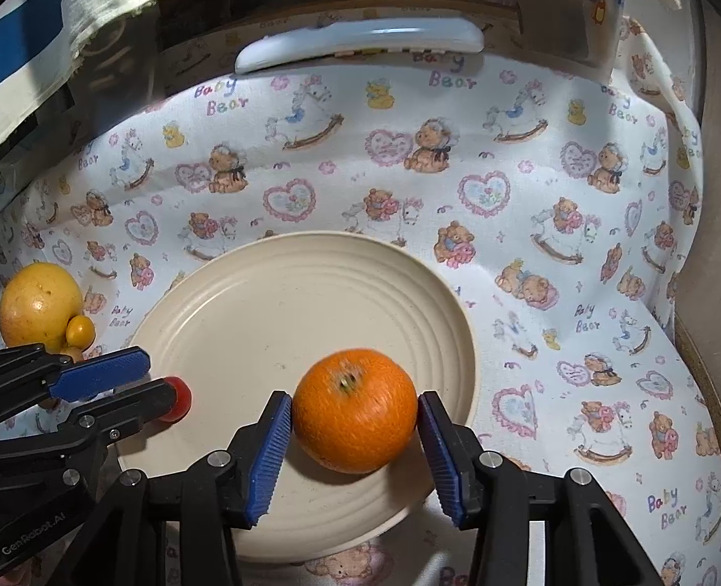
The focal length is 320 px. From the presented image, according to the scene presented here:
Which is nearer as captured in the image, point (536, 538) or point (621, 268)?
point (536, 538)

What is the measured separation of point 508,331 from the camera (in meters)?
0.178

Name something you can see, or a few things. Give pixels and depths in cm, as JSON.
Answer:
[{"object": "orange", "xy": [355, 412], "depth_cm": 10.0}]

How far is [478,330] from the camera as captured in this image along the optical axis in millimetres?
178

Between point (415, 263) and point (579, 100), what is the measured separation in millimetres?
165

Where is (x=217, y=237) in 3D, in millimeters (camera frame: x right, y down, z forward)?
(-110, -44, 223)

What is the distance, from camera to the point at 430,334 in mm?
165

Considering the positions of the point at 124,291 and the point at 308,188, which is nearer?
the point at 308,188

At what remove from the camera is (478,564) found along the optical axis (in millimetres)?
43

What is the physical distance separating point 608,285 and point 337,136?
232 millimetres

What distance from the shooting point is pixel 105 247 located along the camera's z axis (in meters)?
0.221

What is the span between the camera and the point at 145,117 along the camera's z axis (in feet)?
0.504

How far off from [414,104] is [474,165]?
0.185 feet

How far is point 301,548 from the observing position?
8.2 cm

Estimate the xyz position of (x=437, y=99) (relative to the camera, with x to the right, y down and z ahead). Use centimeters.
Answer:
(4.5, -11.4, 15.6)

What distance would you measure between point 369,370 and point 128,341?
8.00 inches

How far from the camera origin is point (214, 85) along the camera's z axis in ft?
0.489

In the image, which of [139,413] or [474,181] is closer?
[139,413]
